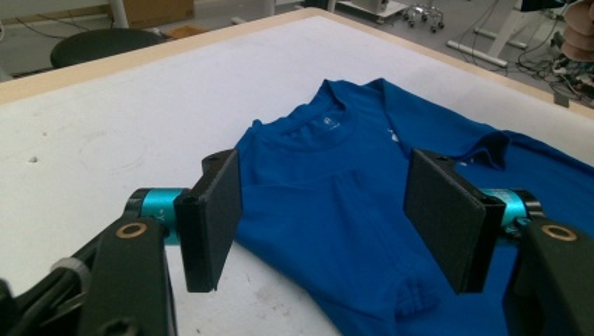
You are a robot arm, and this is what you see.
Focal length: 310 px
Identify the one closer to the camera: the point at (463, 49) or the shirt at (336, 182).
the shirt at (336, 182)
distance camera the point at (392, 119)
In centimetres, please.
around 33.8 cm
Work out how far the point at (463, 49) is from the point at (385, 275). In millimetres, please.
around 2778 mm
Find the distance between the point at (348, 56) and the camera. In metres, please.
around 0.459 m
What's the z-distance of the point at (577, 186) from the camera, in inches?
around 11.7 in
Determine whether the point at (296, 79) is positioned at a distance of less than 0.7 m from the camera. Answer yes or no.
yes
